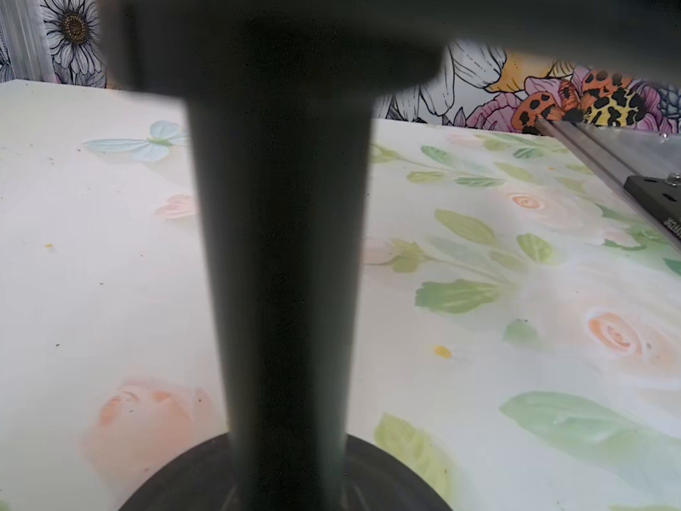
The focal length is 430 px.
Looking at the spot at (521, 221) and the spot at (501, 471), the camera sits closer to the spot at (501, 471).
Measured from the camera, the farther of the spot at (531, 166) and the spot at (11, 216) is the spot at (531, 166).
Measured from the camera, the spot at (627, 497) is sixteen centimetres away.
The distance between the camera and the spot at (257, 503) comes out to six centimetres.
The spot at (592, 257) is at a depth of thirty centimetres.
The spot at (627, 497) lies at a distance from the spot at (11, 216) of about thirty-five centimetres.
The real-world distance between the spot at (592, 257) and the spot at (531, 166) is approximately sixteen centimetres.
